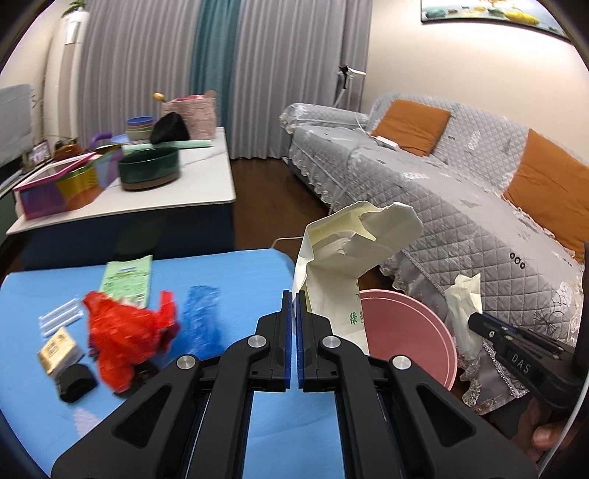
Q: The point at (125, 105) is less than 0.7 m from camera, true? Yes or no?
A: no
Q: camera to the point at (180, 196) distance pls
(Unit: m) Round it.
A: 0.3 m
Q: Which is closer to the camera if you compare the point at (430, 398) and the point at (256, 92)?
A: the point at (430, 398)
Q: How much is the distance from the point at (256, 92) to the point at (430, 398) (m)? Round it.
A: 2.2 m
